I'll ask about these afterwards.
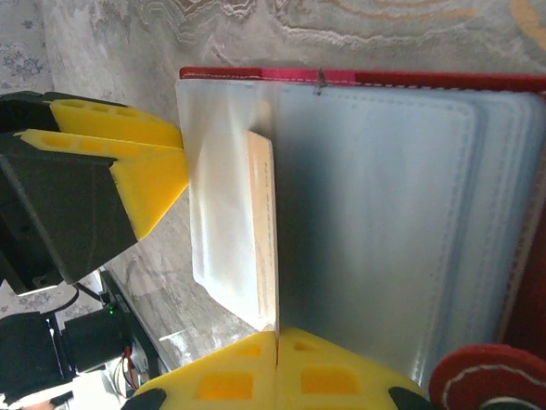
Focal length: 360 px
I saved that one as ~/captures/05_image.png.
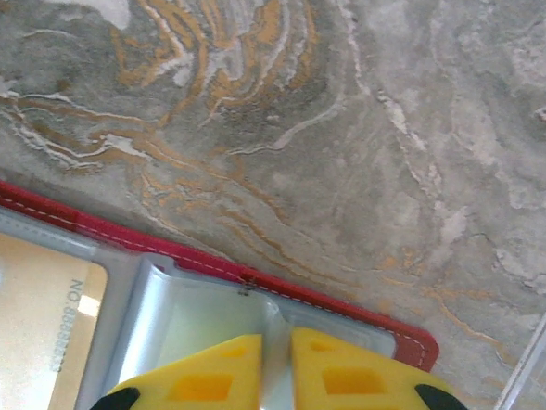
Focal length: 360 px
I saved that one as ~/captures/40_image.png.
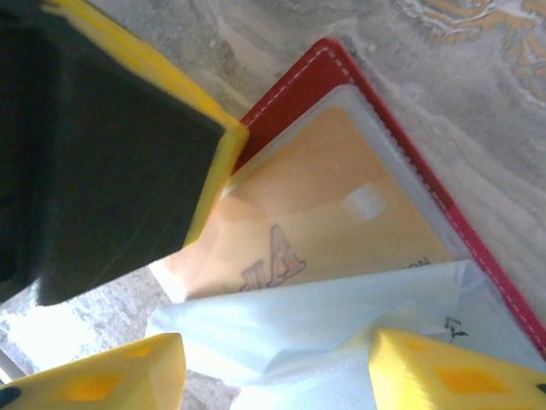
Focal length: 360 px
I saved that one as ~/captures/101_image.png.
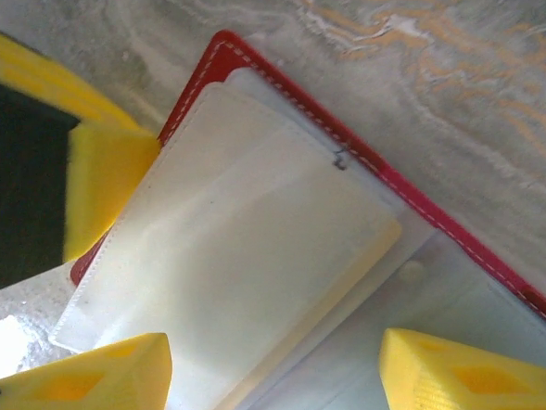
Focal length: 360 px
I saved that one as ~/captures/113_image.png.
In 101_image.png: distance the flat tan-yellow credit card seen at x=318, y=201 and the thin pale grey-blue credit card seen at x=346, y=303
~32 mm.

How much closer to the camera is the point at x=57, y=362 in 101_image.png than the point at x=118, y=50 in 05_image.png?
43 mm.

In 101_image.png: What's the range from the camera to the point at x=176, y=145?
~75 mm.

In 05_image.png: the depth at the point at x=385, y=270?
~84 mm.

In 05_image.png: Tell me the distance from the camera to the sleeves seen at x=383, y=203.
~81 mm.

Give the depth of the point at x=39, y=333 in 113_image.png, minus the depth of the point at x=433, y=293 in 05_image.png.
82 mm.

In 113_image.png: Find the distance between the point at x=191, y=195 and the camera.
~102 mm.

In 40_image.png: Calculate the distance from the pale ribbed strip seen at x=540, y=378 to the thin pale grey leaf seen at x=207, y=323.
~95 mm.

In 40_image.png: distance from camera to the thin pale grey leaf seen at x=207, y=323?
~90 mm.

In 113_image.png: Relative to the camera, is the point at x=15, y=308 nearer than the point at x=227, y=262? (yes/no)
No.

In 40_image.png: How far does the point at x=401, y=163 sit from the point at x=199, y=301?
~60 mm.

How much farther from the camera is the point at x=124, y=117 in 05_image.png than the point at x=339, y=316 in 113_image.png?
83 mm.

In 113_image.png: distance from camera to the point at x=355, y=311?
~97 mm.

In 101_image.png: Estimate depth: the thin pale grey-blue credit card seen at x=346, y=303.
~108 mm.

